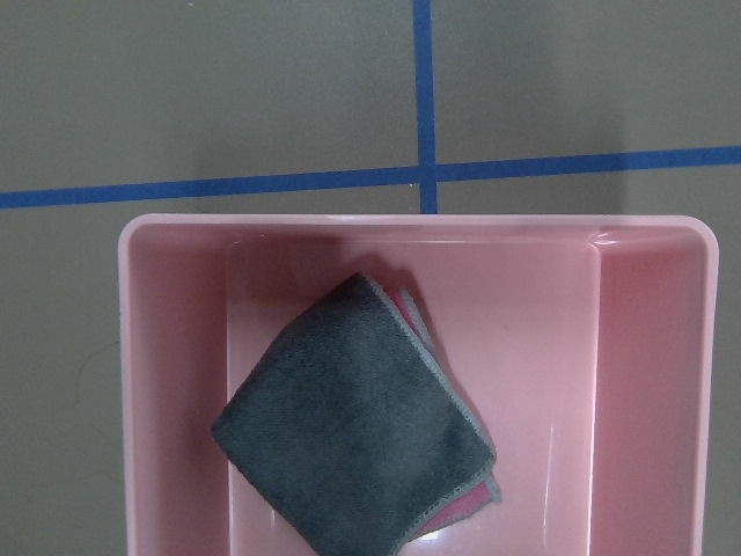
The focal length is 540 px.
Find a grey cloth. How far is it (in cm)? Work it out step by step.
Pixel: (349, 428)
Endpoints: (275, 338), (427, 519)
Size in pixels = sqrt((427 - 275)^2 + (519 - 338)^2) = 236 px
Actual size: about 14.1 cm
Distance from the camera = focal length * actual size / size in pixels = 540 * 14.1 / 236 = 32.3 cm
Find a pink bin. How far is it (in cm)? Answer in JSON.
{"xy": [570, 321], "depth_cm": 31.3}
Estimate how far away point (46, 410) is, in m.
0.35
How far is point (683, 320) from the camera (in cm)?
22.5
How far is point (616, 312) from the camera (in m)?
0.29
